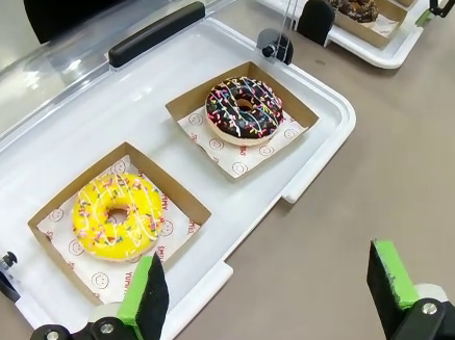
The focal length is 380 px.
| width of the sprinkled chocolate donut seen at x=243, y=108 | 3.5 in |
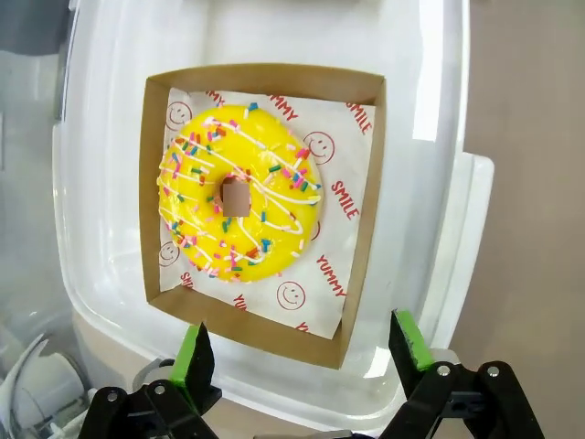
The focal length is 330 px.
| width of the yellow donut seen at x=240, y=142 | 3.4 in |
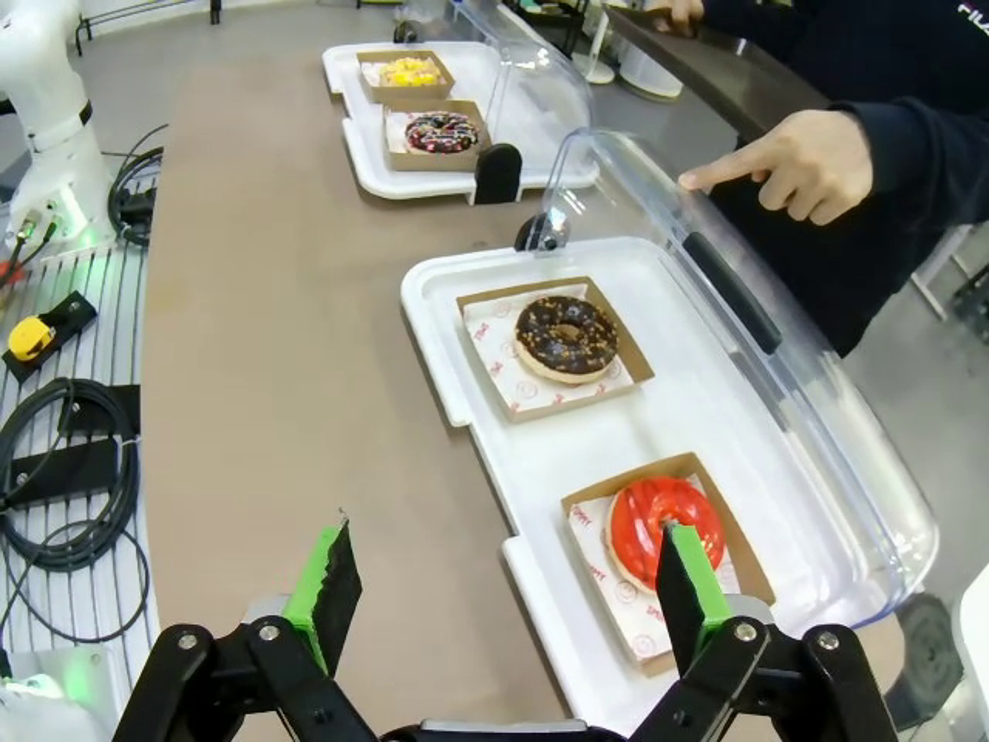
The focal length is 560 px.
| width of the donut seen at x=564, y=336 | 3.7 in |
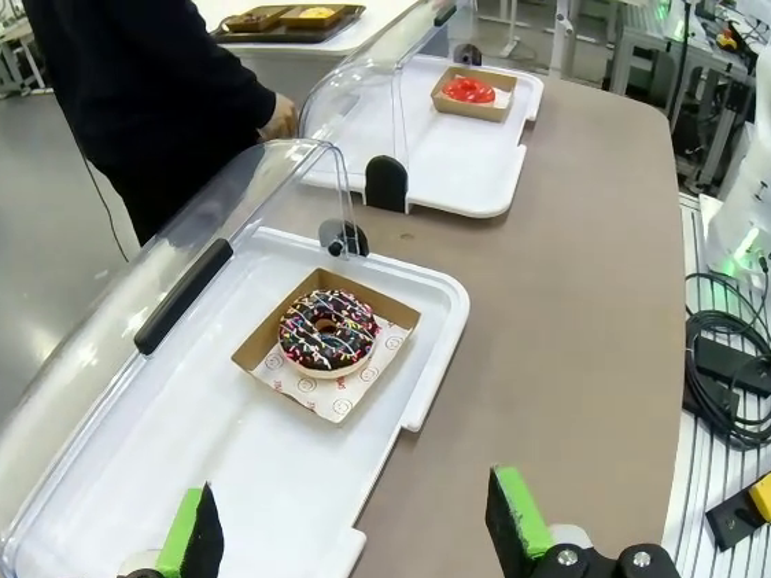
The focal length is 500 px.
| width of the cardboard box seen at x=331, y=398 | 5.0 in |
